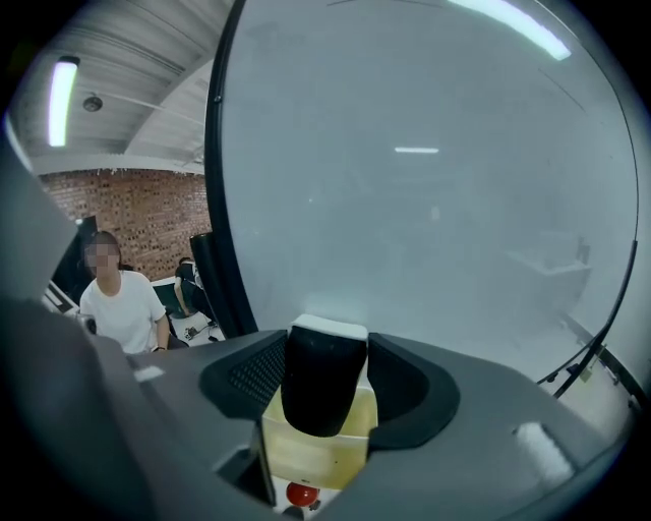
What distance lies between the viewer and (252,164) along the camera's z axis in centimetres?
8.8

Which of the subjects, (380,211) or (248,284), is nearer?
(380,211)

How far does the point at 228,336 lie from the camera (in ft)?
0.42

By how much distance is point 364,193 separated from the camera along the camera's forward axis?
0.08 meters

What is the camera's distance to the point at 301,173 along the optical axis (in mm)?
85

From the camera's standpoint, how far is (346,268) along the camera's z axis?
0.10m

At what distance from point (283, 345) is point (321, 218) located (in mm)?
83

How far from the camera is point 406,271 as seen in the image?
0.09 metres

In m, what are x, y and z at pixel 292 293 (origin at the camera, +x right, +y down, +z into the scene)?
(-0.026, 0.027, 0.113)

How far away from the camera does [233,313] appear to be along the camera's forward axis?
125 millimetres

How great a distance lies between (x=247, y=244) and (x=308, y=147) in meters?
0.08

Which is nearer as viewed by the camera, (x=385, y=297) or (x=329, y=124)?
(x=329, y=124)

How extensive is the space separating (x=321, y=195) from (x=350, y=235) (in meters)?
0.03

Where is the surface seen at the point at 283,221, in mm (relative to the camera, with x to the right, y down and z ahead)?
(-28, -24, 96)

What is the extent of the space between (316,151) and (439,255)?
0.321 feet

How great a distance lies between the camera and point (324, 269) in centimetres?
10.1

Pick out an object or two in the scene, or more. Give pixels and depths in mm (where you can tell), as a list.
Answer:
- pale yellow whiteboard box (316, 453)
- eraser (323, 392): 90 mm
